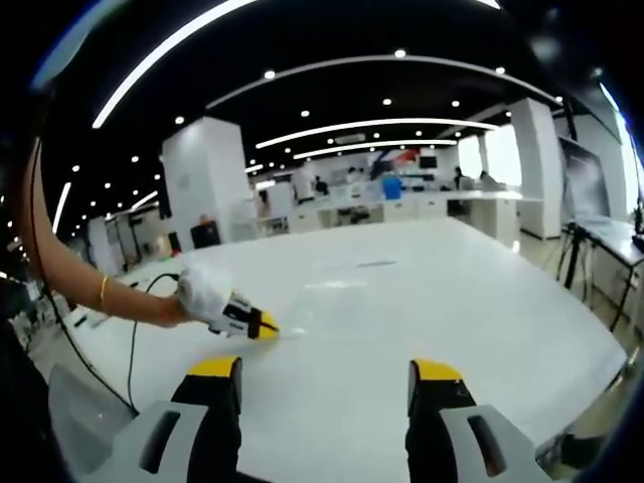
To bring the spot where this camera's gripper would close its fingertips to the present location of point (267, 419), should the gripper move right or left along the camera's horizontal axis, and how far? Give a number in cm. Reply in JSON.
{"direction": "left", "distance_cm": 8.2}

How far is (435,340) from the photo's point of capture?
0.953ft

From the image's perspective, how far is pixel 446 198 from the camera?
2.150 m

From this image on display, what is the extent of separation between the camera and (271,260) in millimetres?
848

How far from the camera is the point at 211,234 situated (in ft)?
8.049

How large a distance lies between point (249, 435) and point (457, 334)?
13.40 inches

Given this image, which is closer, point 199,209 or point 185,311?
point 185,311

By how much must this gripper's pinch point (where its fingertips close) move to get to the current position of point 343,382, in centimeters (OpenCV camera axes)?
(1.7, 11.3, 12.8)

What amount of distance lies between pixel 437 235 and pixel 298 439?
853mm

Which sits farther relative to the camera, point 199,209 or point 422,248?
point 199,209

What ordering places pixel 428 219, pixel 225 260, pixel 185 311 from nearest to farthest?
pixel 185 311, pixel 225 260, pixel 428 219

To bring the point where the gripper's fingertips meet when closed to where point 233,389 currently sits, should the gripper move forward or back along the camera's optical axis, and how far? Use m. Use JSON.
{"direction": "back", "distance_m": 0.053}

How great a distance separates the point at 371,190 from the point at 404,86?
2.285m

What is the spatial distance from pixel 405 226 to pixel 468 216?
2641 millimetres

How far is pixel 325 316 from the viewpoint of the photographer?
422 mm

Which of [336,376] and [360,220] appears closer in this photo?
[336,376]

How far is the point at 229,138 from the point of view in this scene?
269.2 centimetres

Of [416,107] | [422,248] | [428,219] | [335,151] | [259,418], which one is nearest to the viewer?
[259,418]

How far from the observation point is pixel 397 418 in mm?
184

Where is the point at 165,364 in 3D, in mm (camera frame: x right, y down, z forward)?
(-318, 213, 304)

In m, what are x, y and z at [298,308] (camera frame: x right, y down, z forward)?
(-0.055, 0.110, 0.467)

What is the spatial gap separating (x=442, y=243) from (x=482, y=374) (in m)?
0.596

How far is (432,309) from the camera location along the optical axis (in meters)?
0.369

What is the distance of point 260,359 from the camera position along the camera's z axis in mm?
321

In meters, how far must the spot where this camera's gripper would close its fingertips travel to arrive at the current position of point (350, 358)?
0.198

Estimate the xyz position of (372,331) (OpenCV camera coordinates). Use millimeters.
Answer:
(87, 126, 350)

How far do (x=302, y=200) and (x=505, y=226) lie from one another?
345.4 cm
